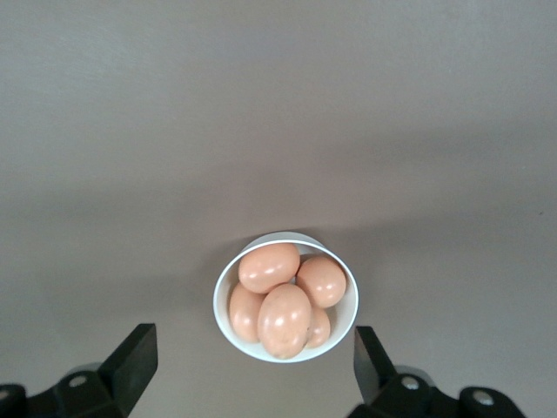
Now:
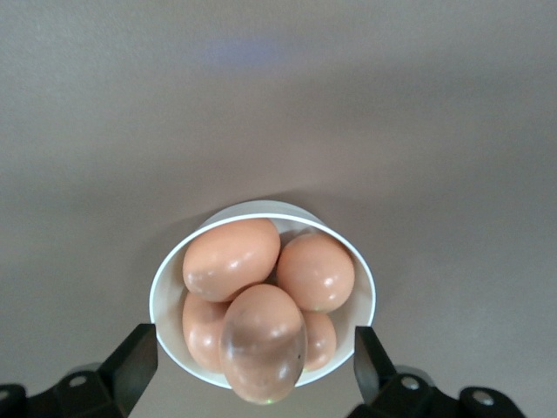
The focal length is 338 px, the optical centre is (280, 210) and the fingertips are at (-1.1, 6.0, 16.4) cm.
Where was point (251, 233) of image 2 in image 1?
[282, 252]
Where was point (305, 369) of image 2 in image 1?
[307, 346]
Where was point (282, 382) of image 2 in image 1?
[293, 348]
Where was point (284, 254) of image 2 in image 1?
[301, 267]
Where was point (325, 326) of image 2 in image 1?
[324, 318]
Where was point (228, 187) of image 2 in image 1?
[267, 221]
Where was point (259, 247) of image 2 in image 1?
[287, 261]
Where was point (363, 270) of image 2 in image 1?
[351, 281]
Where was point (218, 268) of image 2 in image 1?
[262, 272]
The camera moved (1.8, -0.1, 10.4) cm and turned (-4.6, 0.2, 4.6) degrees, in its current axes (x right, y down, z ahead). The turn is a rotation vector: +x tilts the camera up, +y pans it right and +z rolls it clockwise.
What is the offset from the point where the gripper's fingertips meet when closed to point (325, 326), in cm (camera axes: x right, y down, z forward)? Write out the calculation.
Match in image 1: (324, 318)
Lens distortion: small
Without the rotation = (324, 318) rotated by (4.6, -0.2, -4.6) degrees = (329, 285)
Disparity in y = 285 - 326 = -41 px
Pixels from centre = 285 - 210 = 75 px
Depth = (focal length * move down - pixels from centre * move ahead) / disparity = (338 * (-0.1) - 75 * 10.4) / (-41) = (-33.8 - 780) / (-41) = -813.8 / (-41) = 19.8 cm
Right of the camera = (x - centre x) * depth / focal length = (325 - 280) * 19.8 / 338 = 2.6 cm
Down from the camera = (y - centre y) * depth / focal length = (326 - 210) * 19.8 / 338 = 6.8 cm
From the fingertips = (right, down, depth) - fingertips = (2.6, 6.8, 19.8) - (-1.1, 6.0, 16.4) = (3.7, 0.8, 3.4) cm
Would closing now pinch that exact spot? no
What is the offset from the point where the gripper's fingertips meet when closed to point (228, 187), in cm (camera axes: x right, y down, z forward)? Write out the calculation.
Match in image 1: (267, 221)
Lens distortion: small
Without the rotation = (267, 221) rotated by (4.6, -0.2, -4.6) degrees = (266, 195)
Disparity in x = 266 - 228 = 38 px
Pixels from centre = 266 - 280 = -14 px
Depth = (focal length * move right - pixels from centre * move ahead) / disparity = (338 * 1.8 - (-14) * 10.4) / 38 = (608.4 - (-145.6)) / 38 = 754 / 38 = 19.8 cm
Right of the camera = (x - centre x) * depth / focal length = (228 - 280) * 19.8 / 338 = -3.0 cm
Down from the camera = (y - centre y) * depth / focal length = (187 - 210) * 19.8 / 338 = -1.3 cm
From the fingertips = (right, down, depth) - fingertips = (-3.0, -1.3, 19.8) - (-1.1, 6.0, 16.4) = (-1.9, -7.3, 3.4) cm
Would closing now pinch that exact spot? no
